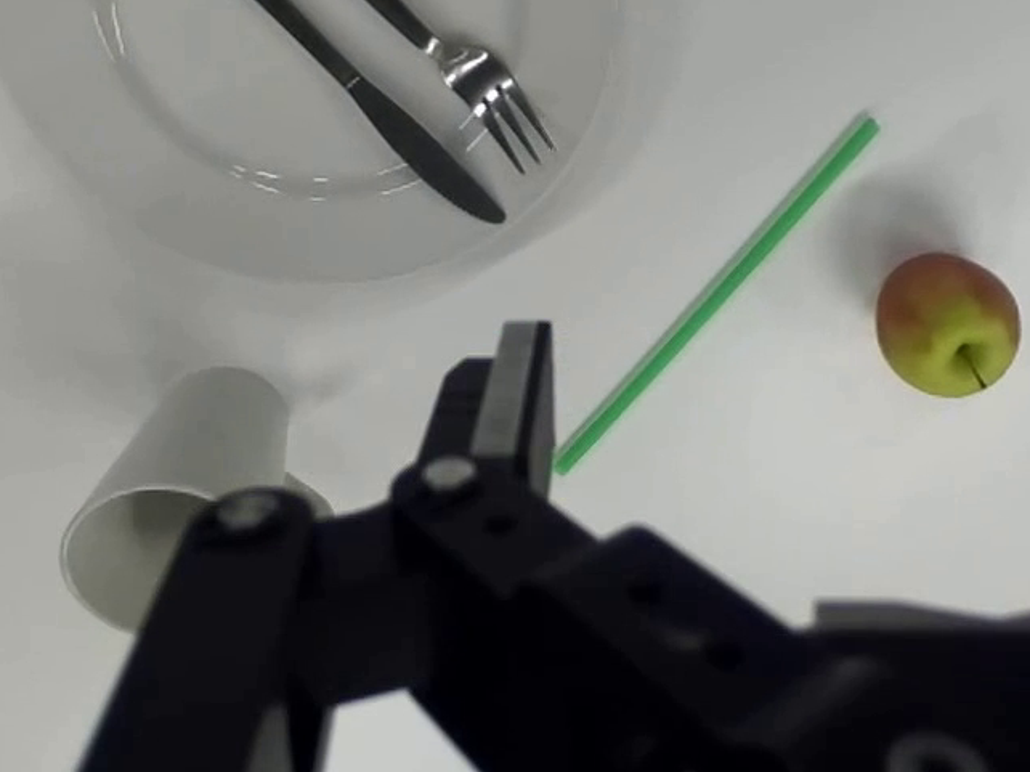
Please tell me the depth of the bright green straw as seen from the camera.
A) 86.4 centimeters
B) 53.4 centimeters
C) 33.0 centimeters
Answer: B
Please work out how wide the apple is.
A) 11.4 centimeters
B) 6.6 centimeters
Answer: B
